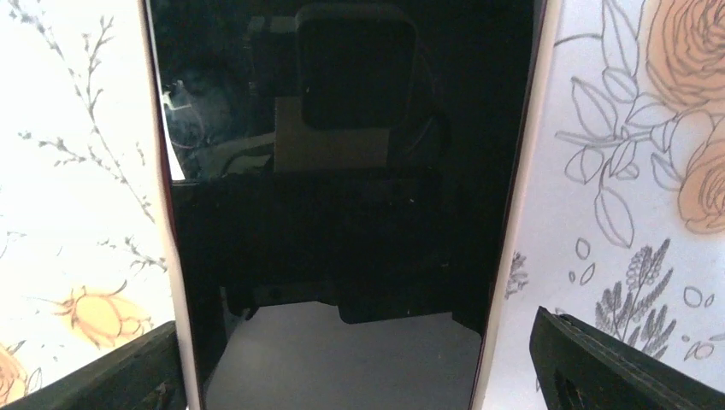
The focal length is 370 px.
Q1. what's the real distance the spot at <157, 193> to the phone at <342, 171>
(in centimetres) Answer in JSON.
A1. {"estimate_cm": 4.2}

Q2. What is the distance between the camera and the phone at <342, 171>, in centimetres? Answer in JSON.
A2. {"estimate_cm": 8.4}

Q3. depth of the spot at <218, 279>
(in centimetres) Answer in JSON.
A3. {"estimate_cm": 9.0}

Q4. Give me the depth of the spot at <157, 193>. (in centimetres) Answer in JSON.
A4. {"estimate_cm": 8.3}

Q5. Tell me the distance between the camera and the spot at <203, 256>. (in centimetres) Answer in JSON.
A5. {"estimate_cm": 8.8}

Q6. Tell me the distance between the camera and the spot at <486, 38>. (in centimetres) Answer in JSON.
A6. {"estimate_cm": 7.8}

